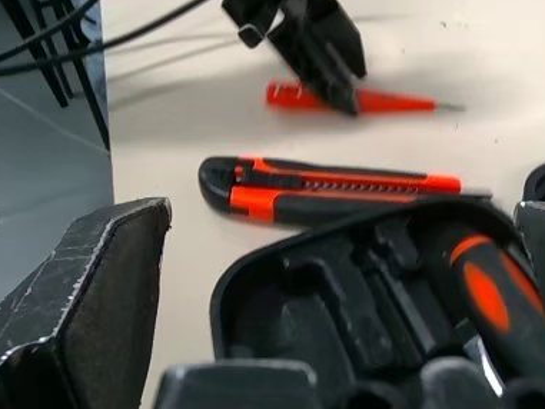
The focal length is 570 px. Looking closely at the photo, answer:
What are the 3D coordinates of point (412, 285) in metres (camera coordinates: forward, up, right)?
(0.241, -0.034, 0.060)

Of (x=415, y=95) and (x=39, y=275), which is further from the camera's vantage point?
(x=415, y=95)

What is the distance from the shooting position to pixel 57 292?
0.065 meters

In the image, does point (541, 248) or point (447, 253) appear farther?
point (447, 253)

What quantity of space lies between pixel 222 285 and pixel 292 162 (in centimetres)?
9.4

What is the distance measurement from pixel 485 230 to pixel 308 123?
13.0 cm

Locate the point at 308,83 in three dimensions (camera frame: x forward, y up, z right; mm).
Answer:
(335, 72, 22)

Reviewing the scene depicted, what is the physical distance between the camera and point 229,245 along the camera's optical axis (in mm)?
280

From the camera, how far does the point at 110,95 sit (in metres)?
0.374

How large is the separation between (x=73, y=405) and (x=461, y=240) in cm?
21.4

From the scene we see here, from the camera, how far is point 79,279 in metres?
0.067

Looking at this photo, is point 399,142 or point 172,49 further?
point 172,49

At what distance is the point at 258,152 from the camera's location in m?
0.325

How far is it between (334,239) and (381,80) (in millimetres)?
157

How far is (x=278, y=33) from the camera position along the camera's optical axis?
31.5cm

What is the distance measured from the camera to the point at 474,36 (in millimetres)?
395

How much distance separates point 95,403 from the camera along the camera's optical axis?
66 mm

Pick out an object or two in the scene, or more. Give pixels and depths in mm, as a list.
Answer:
- orange-and-black handle [491,288]: 224 mm
